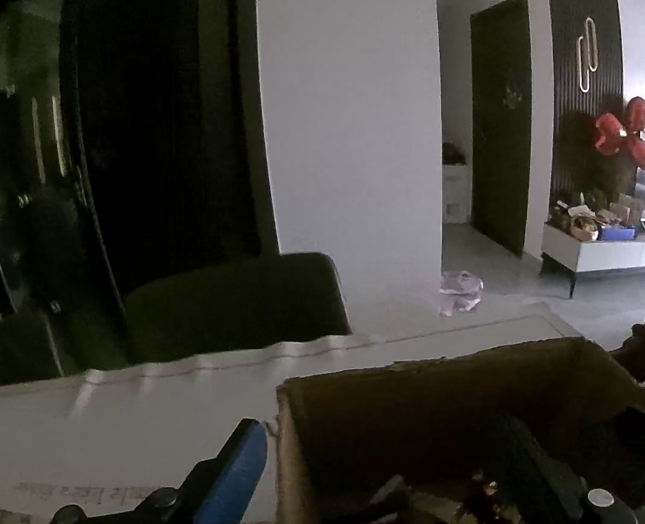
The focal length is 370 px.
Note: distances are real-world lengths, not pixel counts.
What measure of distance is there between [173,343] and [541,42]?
261.8 cm

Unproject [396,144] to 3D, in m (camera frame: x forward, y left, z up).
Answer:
(1.201, -0.236, 0.405)

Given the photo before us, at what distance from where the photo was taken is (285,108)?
3.680 ft

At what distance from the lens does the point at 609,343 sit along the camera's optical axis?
56.31 inches

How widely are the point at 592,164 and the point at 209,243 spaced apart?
2399 mm

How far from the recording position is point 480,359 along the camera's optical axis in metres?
0.225

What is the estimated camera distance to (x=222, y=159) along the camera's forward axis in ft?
4.280

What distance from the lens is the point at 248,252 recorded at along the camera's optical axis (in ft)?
4.785

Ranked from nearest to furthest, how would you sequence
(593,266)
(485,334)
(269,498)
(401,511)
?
(401,511) → (269,498) → (485,334) → (593,266)

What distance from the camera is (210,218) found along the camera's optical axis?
1.391m

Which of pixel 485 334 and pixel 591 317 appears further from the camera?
pixel 591 317

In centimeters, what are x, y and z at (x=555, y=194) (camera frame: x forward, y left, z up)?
(207.9, -150.4, 51.6)

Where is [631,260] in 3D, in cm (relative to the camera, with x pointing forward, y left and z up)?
(183.0, -201.4, 10.7)

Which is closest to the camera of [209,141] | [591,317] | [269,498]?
[269,498]

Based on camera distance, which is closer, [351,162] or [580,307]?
[351,162]

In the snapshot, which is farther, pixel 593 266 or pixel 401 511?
pixel 593 266

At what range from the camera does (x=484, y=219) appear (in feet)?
10.137

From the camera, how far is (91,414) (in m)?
0.434

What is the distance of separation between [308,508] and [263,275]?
1.321ft

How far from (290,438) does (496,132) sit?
3.104m

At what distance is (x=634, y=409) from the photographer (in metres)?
0.107

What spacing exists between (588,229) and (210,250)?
198.6 cm

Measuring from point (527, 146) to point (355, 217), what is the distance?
1.803m
